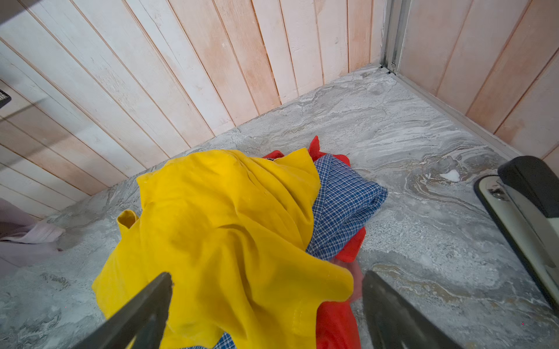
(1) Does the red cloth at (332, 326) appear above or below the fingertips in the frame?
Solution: Below.
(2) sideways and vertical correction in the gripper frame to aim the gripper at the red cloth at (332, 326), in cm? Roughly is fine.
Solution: Right by 7 cm; down by 12 cm.
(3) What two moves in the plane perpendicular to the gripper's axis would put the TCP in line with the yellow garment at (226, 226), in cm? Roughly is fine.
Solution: Left by 4 cm; down by 4 cm.
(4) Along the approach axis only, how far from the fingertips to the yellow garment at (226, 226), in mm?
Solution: 84 mm.
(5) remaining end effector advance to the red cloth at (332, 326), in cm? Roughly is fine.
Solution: 4 cm.
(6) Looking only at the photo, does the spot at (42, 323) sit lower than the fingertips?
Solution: Yes.
